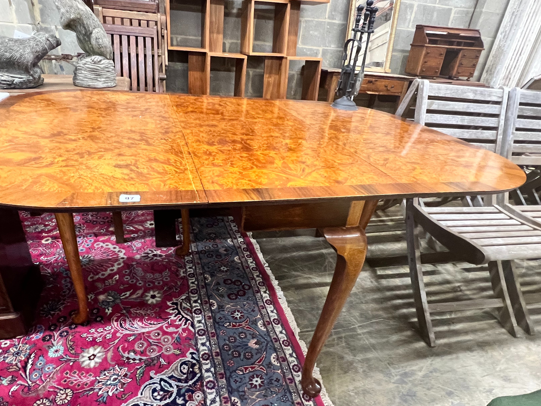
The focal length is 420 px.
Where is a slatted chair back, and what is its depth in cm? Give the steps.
Location: (459, 111)
Edges: (405, 96), (503, 123)
Size in pixels = √((503 - 405)² + (123 - 96)²) = 102 px
True size ≈ 37.2 cm
Distance from the camera = focal length × true size / size in pixels = 420 × 37.2 / 102 = 153.2 cm
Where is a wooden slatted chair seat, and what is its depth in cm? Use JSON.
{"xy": [495, 234], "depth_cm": 135.2}
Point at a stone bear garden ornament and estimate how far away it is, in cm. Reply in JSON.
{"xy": [86, 37], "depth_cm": 158.2}
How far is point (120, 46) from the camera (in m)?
2.051
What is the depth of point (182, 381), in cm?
118.1
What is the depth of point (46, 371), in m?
1.176
